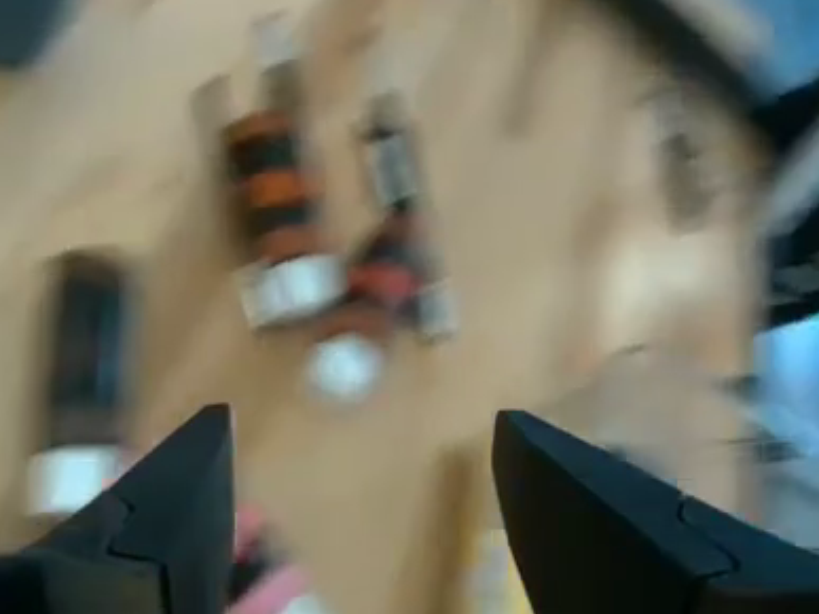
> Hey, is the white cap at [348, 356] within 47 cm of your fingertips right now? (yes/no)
yes
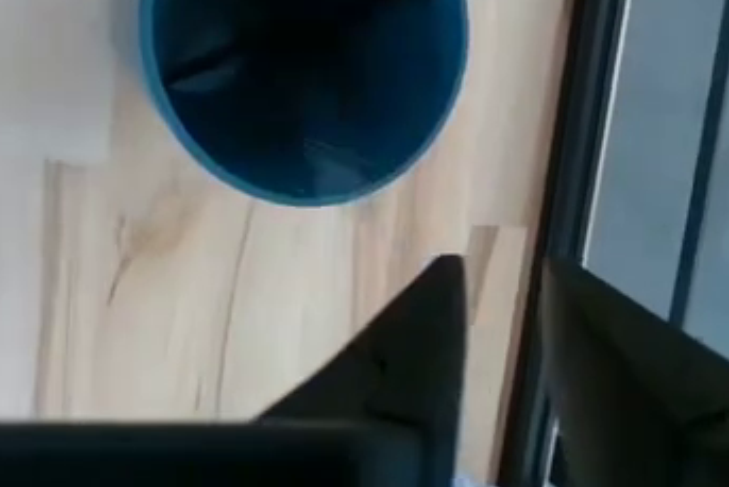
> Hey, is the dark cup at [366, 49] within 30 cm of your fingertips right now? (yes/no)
yes
